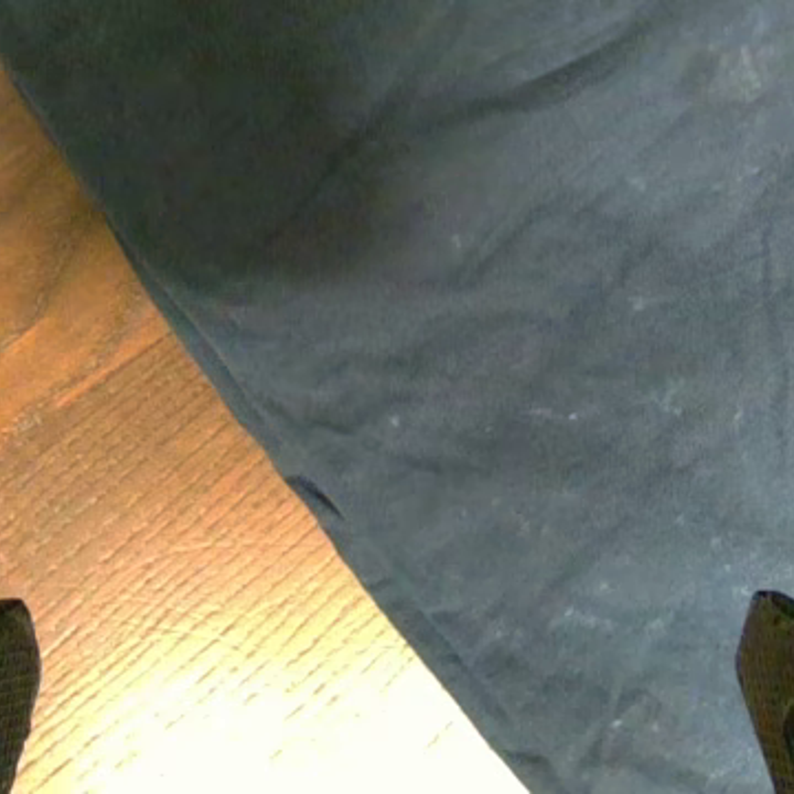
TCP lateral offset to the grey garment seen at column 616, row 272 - 68 millimeters to the right
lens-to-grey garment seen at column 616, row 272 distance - 210 millimeters
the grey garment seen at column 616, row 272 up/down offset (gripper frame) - 17 millimeters up
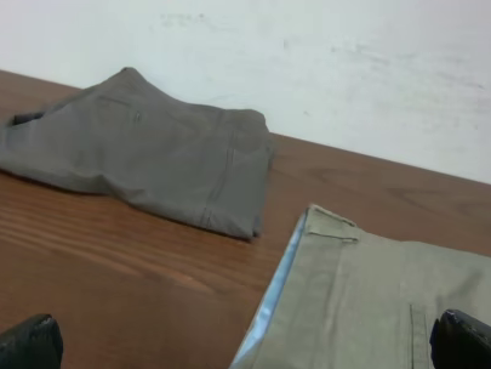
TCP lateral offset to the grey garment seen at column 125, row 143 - 128 millimeters to the left
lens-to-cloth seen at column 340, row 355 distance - 291 millimeters
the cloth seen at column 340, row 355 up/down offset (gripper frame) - 163 millimeters down
